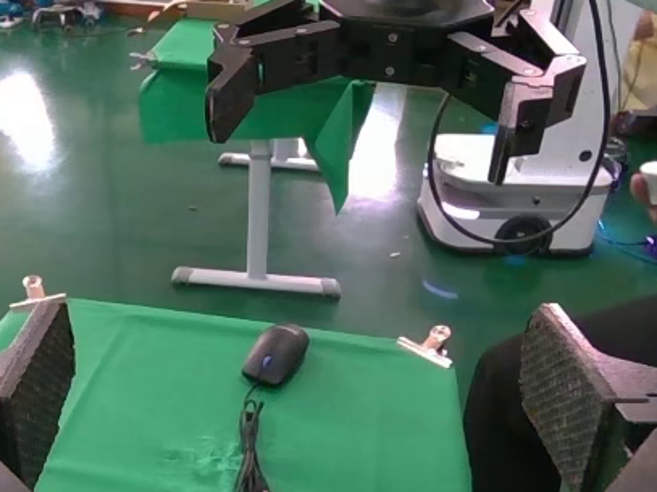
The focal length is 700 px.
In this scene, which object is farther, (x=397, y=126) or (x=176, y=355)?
(x=397, y=126)

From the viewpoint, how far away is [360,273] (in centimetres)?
236.9

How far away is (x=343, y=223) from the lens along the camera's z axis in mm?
2655

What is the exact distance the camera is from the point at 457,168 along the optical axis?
261.5 centimetres

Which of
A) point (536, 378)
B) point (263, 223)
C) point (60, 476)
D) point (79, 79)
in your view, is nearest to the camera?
point (536, 378)

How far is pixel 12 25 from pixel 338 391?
476.5cm

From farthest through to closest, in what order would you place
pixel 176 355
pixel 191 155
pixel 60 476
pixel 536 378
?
pixel 191 155, pixel 176 355, pixel 60 476, pixel 536 378

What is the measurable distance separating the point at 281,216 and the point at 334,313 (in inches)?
24.60

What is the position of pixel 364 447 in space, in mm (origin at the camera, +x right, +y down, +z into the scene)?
(36, 216, 748)

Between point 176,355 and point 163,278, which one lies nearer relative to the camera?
point 176,355

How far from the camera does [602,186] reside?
252.4 centimetres

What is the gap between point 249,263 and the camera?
214.3 cm

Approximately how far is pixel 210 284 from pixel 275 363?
1.425 meters

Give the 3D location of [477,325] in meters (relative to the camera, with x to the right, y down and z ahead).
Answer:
(0.444, 0.244, 2.186)

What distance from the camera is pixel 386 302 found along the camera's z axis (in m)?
2.234

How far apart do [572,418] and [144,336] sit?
0.780 meters

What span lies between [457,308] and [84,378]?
5.324ft

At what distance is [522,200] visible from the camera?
2550mm

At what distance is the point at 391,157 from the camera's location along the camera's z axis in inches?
127.77

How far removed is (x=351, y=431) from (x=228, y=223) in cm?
189.9

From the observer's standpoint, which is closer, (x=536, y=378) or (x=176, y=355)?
(x=536, y=378)

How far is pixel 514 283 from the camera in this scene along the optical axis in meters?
2.421

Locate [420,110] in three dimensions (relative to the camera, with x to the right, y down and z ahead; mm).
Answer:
(470, -709, 3821)
